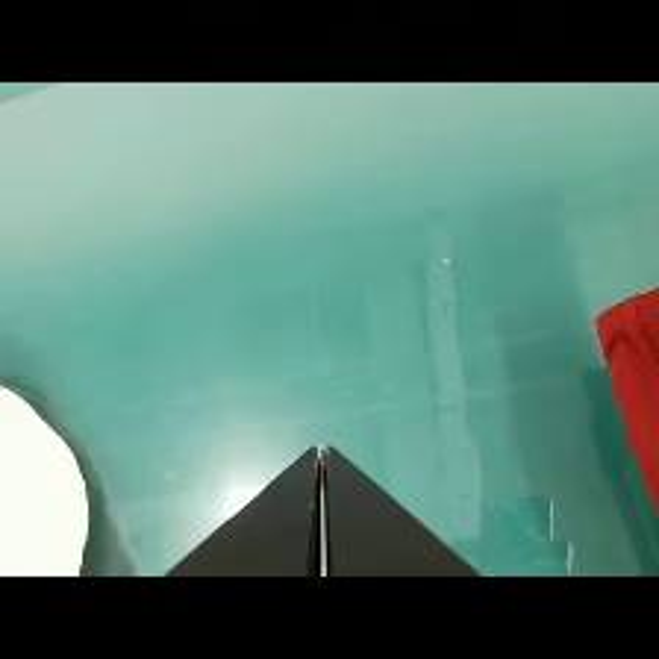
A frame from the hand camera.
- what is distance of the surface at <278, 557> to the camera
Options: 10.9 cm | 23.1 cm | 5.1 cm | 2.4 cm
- 10.9 cm
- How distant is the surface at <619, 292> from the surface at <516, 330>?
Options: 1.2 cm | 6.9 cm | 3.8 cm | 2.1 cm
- 6.9 cm
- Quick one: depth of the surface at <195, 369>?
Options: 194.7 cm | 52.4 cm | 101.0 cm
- 52.4 cm
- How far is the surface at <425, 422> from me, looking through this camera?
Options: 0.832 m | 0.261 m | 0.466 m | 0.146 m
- 0.466 m
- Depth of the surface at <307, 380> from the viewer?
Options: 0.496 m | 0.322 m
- 0.496 m
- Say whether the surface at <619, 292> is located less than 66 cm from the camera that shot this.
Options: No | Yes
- Yes
